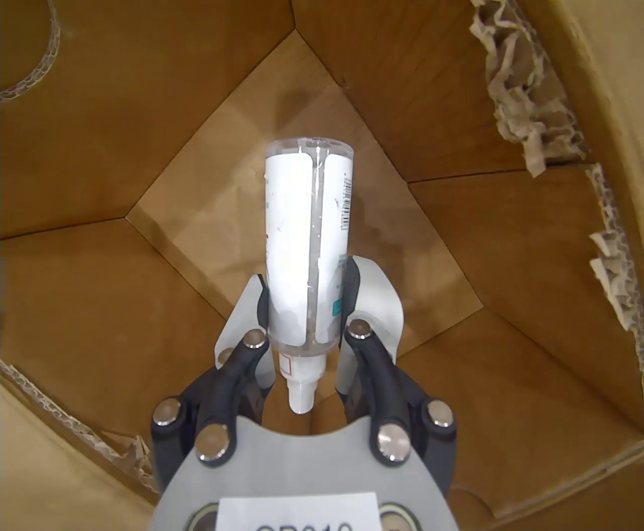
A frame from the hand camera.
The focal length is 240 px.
### Depth estimate for the bottle at 305,216, please.
9.6 centimetres

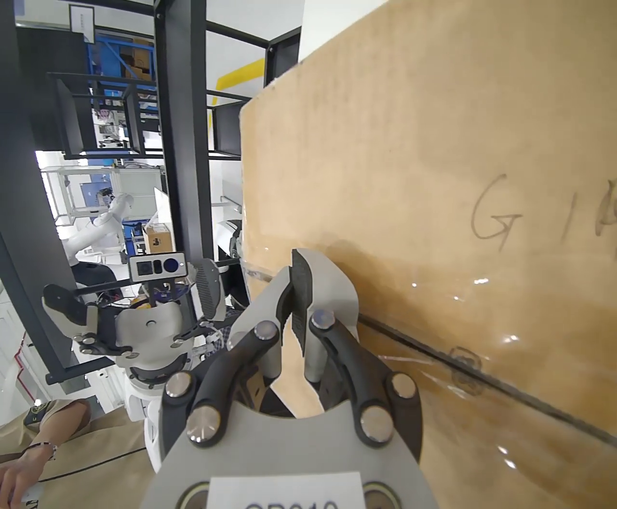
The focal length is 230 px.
### Depth estimate for the cardboard box at 409,169, please.
8.2 centimetres

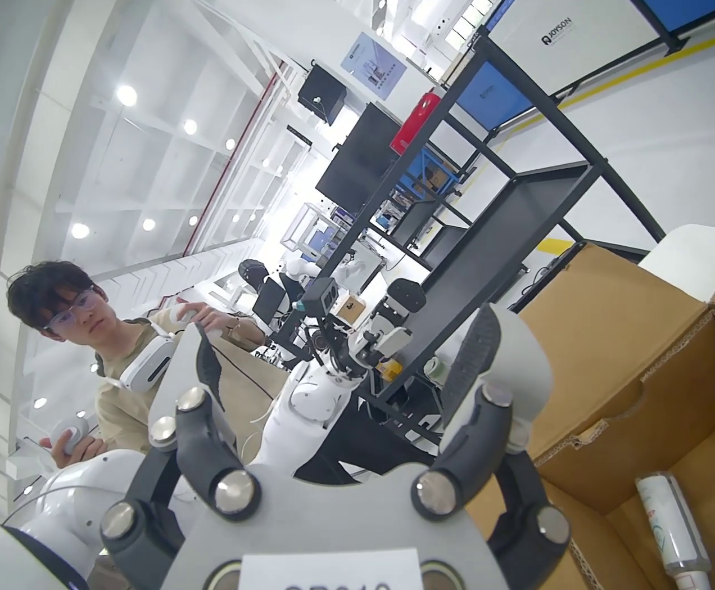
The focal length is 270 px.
### Depth estimate for pixel 279,375, please.
81.5 centimetres

